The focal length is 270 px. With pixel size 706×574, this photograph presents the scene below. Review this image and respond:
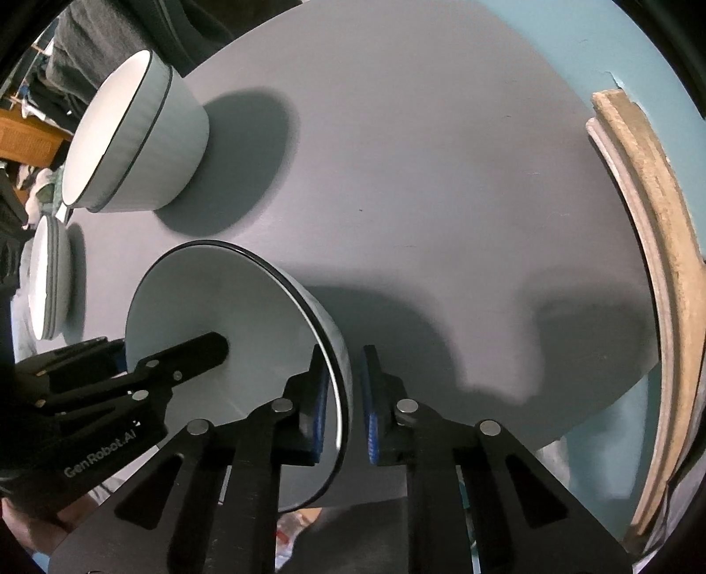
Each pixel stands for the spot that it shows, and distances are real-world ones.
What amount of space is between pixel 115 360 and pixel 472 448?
164 mm

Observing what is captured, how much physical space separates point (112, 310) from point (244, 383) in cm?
19.7

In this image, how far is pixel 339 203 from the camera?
5.53 inches

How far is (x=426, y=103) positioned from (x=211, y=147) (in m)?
0.150

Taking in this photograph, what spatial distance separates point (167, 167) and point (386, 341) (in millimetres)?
162

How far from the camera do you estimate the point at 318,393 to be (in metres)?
0.083

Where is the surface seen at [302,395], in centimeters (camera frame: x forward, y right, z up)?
(8.1, -1.3, -3.4)

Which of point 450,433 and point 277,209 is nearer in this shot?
point 450,433

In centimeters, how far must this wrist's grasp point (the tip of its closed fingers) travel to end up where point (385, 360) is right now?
1.9

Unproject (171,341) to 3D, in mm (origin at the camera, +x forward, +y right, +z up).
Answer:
(113, -85, -26)

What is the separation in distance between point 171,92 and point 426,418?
0.637 feet

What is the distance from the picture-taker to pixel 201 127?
0.144m

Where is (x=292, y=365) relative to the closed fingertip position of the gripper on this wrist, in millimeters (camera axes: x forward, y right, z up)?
(4, -28, -2)

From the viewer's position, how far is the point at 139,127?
9.2 cm

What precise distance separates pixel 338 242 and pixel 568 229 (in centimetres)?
12.7

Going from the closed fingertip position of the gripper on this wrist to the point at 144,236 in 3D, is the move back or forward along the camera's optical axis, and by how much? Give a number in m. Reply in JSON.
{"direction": "forward", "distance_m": 0.060}

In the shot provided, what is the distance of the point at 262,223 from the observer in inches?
5.99

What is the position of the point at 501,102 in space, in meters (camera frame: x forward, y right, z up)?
(0.115, 0.094, 0.112)

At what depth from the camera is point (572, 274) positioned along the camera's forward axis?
10.6cm

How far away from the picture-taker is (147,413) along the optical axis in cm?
6.2

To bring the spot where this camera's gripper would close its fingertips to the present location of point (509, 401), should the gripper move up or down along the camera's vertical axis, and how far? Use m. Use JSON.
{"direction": "down", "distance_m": 0.021}

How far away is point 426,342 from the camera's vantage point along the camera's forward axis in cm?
12.6

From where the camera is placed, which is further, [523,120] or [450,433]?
[523,120]

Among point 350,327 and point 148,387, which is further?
point 350,327

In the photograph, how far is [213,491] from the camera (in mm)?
49
